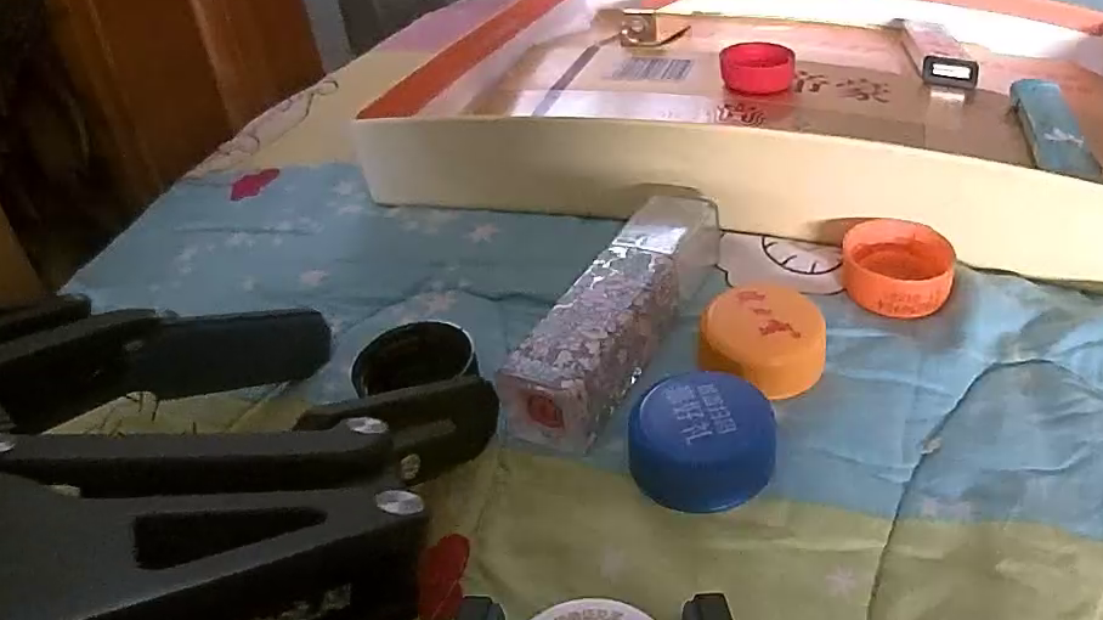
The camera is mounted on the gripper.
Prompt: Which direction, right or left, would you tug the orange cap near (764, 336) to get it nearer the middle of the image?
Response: left

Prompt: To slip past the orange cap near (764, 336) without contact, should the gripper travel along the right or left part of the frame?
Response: left

